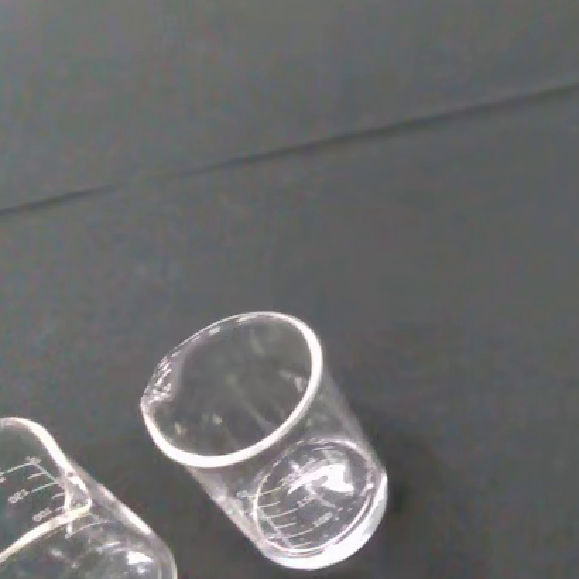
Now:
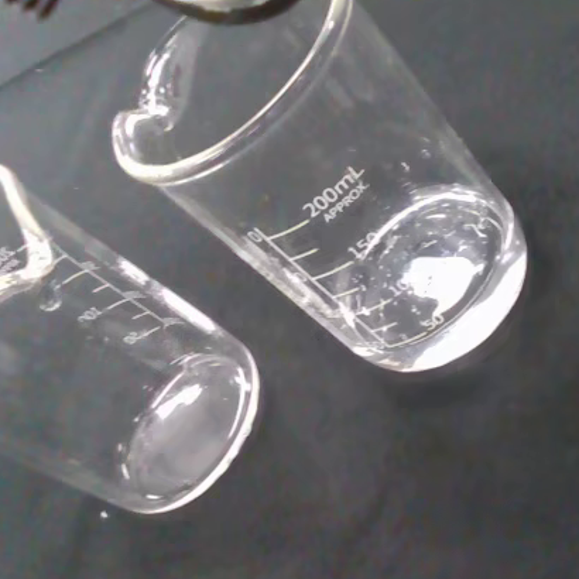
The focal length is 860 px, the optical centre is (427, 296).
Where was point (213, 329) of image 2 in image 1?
[149, 533]
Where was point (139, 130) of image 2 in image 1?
[157, 412]
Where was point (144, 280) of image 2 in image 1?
[112, 501]
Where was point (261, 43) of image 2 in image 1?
[240, 354]
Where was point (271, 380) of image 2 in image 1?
[186, 568]
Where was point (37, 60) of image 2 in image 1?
out of view
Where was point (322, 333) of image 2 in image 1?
[228, 533]
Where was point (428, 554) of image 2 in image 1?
out of view
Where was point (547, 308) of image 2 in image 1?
[400, 529]
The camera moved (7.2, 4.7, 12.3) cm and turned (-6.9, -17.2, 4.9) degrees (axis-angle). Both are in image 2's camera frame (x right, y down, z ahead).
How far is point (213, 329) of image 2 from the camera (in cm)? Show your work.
Match in image 1: (149, 533)
Lens distortion: small
With the camera's turn undone = (149, 533) rotated by (6.9, 17.2, -4.9) degrees = (435, 427)
Shift in x = 435 − 213 = 222 px
Pixels from centre = 435 − 427 = 8 px
Depth = (focal length × move right − pixels from centre × move ahead) / shift = (860 × 7.2 − 8 × 12.3) / 222 = (6192 − 98.4) / 222 = 6093.6 / 222 = 27.4 cm
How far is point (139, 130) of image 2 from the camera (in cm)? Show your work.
Match in image 1: (157, 412)
Lens distortion: small
With the camera's turn undone = (157, 412) rotated by (6.9, 17.2, -4.9) degrees = (431, 315)
Shift in x = 431 − 139 = 292 px
Pixels from centre = 431 − 427 = 4 px
Depth = (focal length × move right − pixels from centre × move ahead) / shift = (860 × 7.2 − 4 × 12.3) / 292 = (6192 − 49.2) / 292 = 6142.8 / 292 = 21.0 cm
